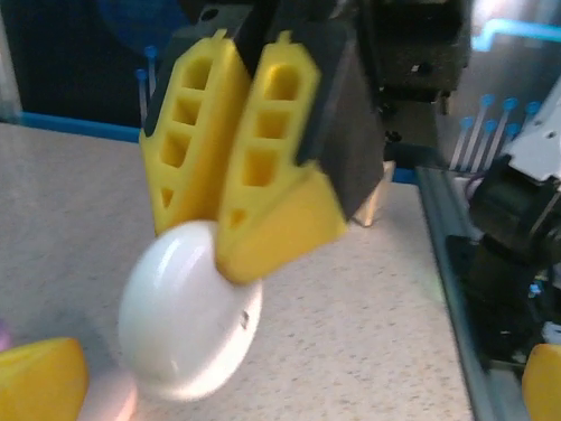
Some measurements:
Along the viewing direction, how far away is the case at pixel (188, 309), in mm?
The camera is 108 mm from the case at pixel (188, 309).

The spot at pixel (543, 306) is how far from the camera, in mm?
460 mm from the camera.

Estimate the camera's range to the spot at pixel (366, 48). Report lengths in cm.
Its depth is about 12.9 cm.

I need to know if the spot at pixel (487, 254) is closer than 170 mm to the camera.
nope

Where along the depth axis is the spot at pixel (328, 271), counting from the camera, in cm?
Depth: 47.7 cm.

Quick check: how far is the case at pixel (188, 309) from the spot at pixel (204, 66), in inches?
roughly 2.8 in

